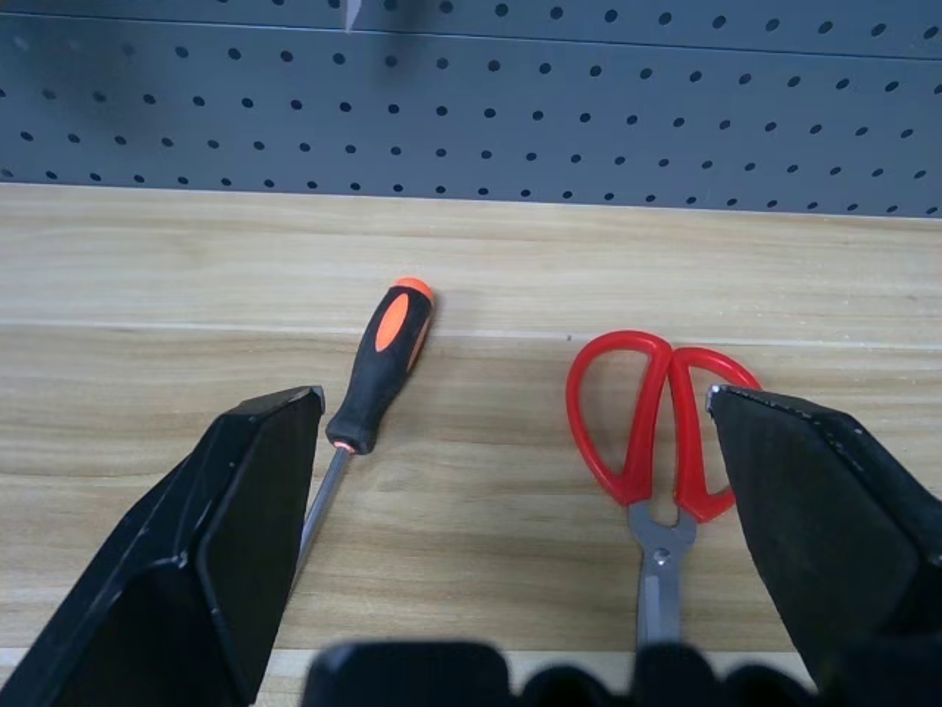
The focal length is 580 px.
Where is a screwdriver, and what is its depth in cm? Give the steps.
Pixel: (379, 370)
Endpoints: (331, 419), (376, 439)
Span in the image = √((376 - 331)² + (439 - 419)²) = 49 px
Actual span ≈ 2.0 cm
Distance = focal length × actual span / span in the image = 580 × 2.0 / 49 = 23.7 cm
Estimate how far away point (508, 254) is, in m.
0.30
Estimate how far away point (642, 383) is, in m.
0.26
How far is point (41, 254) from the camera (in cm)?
29.8
